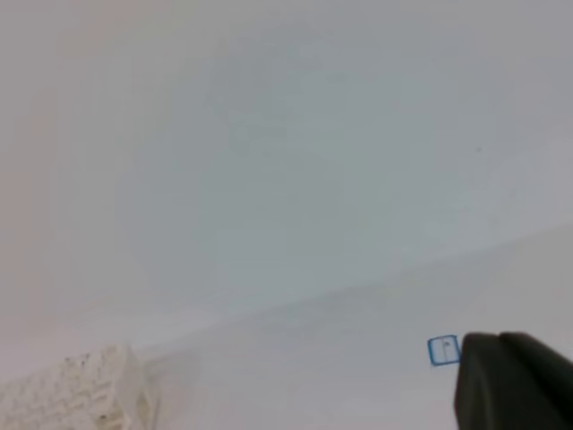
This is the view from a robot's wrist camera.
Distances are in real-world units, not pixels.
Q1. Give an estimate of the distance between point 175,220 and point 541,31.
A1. Estimated: 39.9 cm.

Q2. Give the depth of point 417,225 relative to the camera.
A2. That's 58.2 cm.

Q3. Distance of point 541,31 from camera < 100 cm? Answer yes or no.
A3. yes

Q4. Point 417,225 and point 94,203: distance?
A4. Roughly 33.7 cm.

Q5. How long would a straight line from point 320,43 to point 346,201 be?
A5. My estimate is 15.9 cm.

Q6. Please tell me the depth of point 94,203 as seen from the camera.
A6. That's 55.7 cm.

